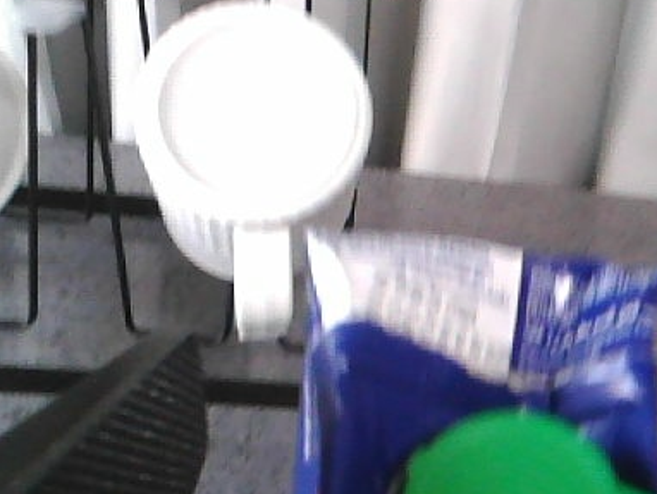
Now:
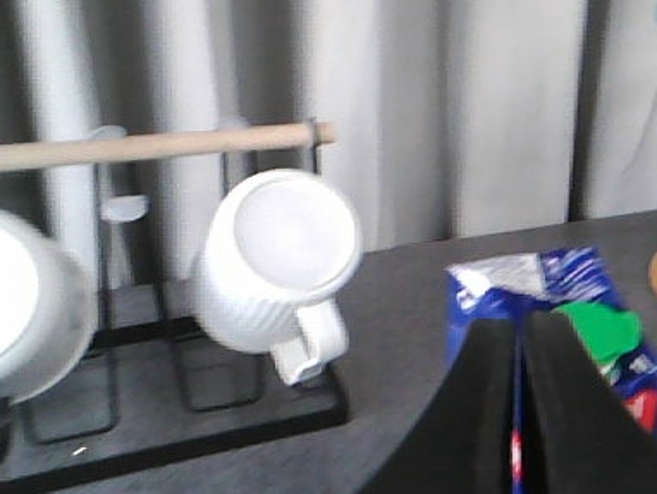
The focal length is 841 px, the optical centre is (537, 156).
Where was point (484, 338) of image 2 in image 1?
on the gripper
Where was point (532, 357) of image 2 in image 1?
on the gripper
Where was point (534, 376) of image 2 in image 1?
on the gripper
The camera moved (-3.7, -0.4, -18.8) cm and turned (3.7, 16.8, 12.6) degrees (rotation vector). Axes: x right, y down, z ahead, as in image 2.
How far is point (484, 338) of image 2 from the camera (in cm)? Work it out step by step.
Same point in image 1: it moves with the camera, so can't triangulate
Estimated depth ≈ 10.5 cm
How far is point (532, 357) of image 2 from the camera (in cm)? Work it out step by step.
Same point in image 1: it moves with the camera, so can't triangulate
Estimated depth ≈ 10.0 cm
